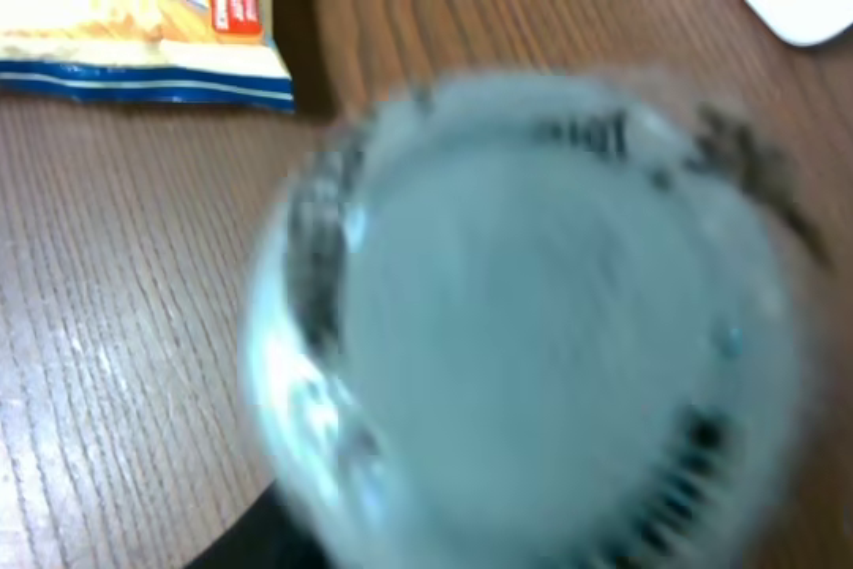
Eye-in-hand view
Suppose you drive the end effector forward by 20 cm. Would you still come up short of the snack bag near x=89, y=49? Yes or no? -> No
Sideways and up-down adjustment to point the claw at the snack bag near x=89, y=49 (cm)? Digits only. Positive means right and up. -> (-11.9, 7.1)
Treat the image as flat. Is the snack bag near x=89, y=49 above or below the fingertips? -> Above
